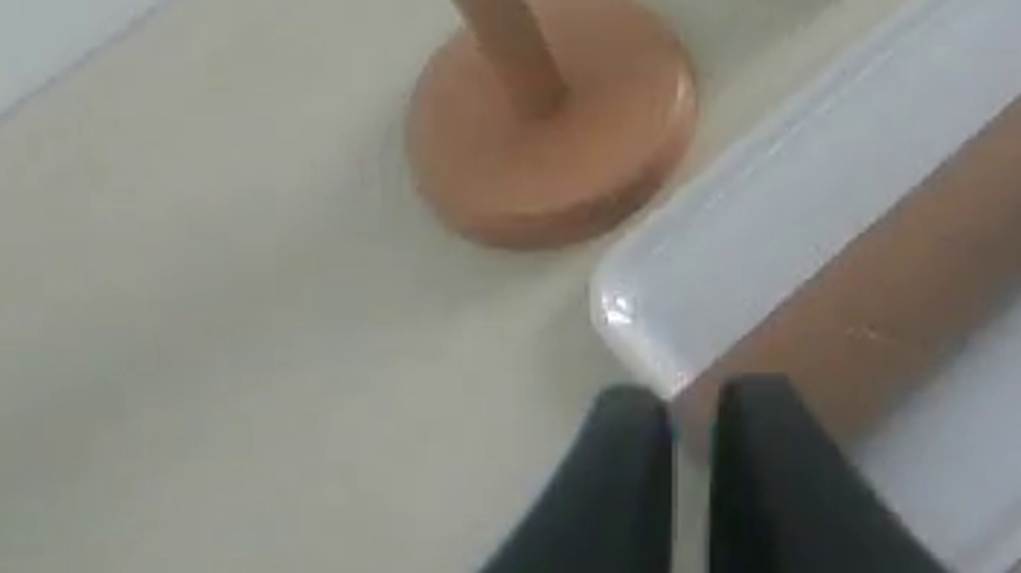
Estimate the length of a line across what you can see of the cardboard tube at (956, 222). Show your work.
Physical span ≈ 4.8 cm
Edge pixels: (921, 183), (1013, 287)
Apparent span = √((1013 − 921)² + (287 − 183)²) = 139 px
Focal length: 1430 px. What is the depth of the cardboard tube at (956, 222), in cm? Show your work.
Distance = focal length × physical span ÷ apparent span = 1430 × 4.8 ÷ 139 = 49.4 cm
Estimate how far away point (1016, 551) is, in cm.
47.2
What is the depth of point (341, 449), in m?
0.56
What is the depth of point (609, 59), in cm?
61.2
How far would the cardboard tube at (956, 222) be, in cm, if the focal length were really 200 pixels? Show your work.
Distance = focal length × physical span ÷ apparent span = 200 × 4.8 ÷ 139 = 6.9 cm
